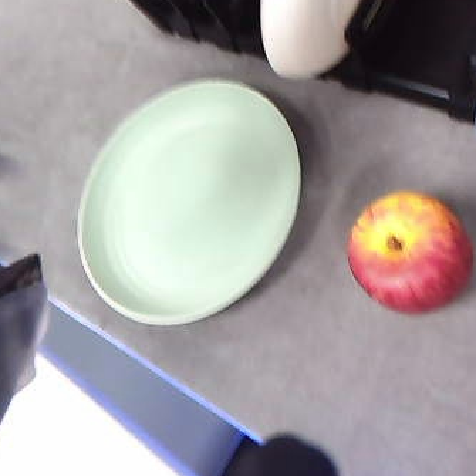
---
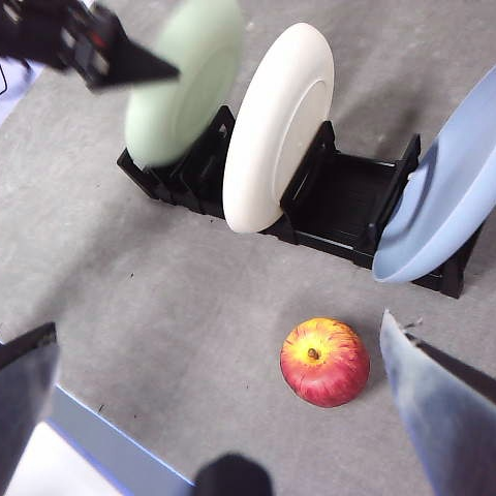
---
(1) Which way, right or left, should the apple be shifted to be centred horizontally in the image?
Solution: Left
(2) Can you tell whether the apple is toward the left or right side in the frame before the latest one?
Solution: Right
